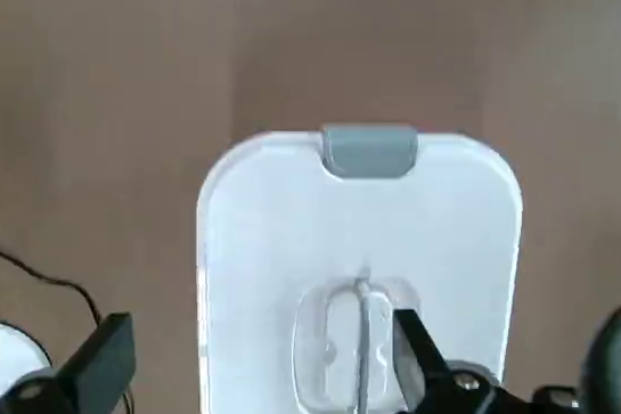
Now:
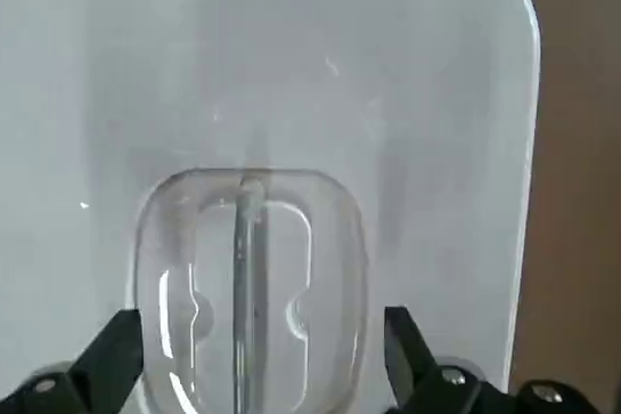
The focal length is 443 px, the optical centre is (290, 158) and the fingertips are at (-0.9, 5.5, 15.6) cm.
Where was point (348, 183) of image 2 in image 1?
[413, 281]
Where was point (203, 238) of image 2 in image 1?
[331, 312]
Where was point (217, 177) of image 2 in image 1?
[341, 281]
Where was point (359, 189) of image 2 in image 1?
[420, 284]
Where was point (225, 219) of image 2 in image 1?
[346, 300]
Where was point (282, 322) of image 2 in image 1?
[374, 355]
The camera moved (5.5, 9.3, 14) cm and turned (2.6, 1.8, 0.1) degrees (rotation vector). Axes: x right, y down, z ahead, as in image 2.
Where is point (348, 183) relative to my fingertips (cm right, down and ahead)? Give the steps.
Same point in image 1: (413, 281)
Lens distortion: small
With the camera's turn undone = (413, 281) rotated by (-2.6, -1.8, -0.1) degrees = (400, 302)
Shift in y = 302 - 183 = 119 px
Pixels from centre = 302 - 158 = 144 px
Depth = (focal length × move down - pixels from centre × move ahead) / shift = (443 × 9.3 - 144 × 14) / 119 = (4119.9 - 2016) / 119 = 2103.9 / 119 = 17.7 cm
Right of the camera = (x - centre x) × depth / focal length = (348 - 290) × 17.7 / 443 = 2.3 cm
Down from the camera = (y - centre y) × depth / focal length = (183 - 158) × 17.7 / 443 = 1.0 cm
From the fingertips = (right, down, depth) - fingertips = (2.3, 1.0, 17.7) - (-0.9, 5.5, 15.6) = (3.2, -4.5, 2.1) cm
Between the fingers? no
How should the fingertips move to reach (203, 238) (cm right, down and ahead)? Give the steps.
Same point in image 1: (331, 312)
Lens distortion: small
With the camera's turn undone = (331, 312) rotated by (-2.6, -1.8, -0.1) degrees = (318, 334)
Shift in x = 318 - 203 = 115 px
Pixels from centre = 318 - 290 = 28 px
Depth = (focal length × move right - pixels from centre × move ahead) / shift = (443 × 5.5 - 28 × 14) / 115 = (2436.5 - 392) / 115 = 2044.5 / 115 = 17.8 cm
Right of the camera = (x - centre x) × depth / focal length = (203 - 290) × 17.8 / 443 = -3.5 cm
Down from the camera = (y - centre y) × depth / focal length = (238 - 158) × 17.8 / 443 = 3.2 cm
From the fingertips = (right, down, depth) - fingertips = (-3.5, 3.2, 17.8) - (-0.9, 5.5, 15.6) = (-2.6, -2.3, 2.2) cm
Between the fingers? no
